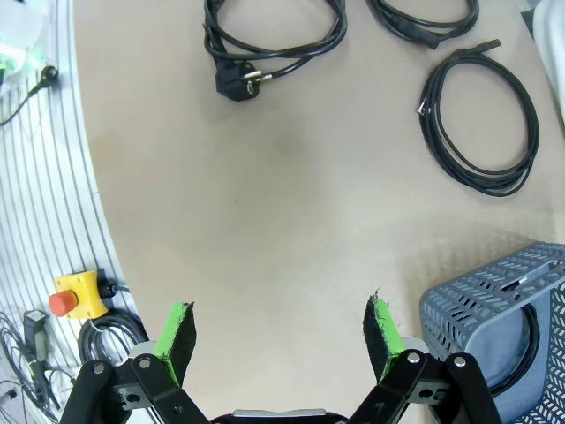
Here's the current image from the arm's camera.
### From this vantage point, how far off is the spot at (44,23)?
Around 439 millimetres.

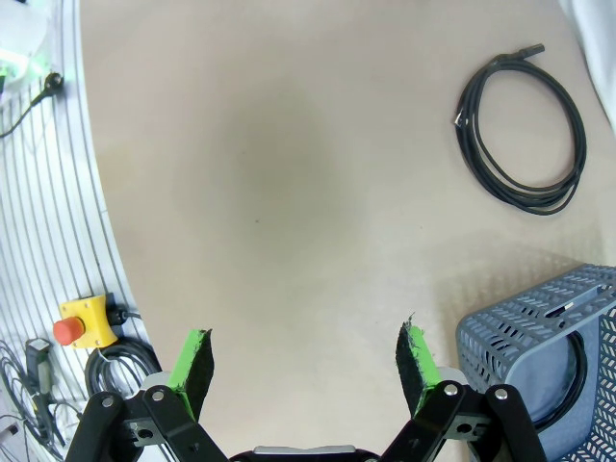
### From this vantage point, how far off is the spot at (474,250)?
Around 315 millimetres.

